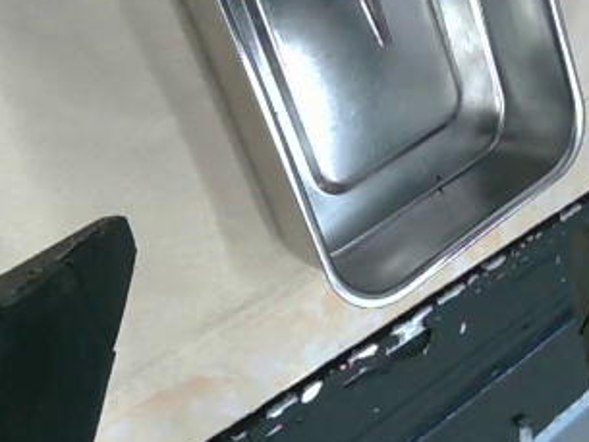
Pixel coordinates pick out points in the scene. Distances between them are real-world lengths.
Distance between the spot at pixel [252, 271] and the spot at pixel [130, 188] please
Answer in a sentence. A string stretched from the spot at pixel [252, 271] to the spot at pixel [130, 188] would measure 6.5 cm.
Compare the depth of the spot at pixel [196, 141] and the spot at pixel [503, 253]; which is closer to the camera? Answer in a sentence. Of the spot at pixel [196, 141] and the spot at pixel [503, 253], the camera is closer to the spot at pixel [196, 141].
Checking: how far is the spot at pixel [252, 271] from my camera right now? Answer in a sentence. In camera coordinates, the spot at pixel [252, 271] has a depth of 32.4 cm.
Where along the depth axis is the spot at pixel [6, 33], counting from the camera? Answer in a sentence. The distance between the lens and the spot at pixel [6, 33] is 25.5 cm.
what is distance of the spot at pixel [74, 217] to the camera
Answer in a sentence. Seen from the camera, the spot at pixel [74, 217] lies at a depth of 28.1 cm.
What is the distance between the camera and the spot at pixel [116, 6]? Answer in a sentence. Judging by eye, the spot at pixel [116, 6] is 27.2 cm from the camera.
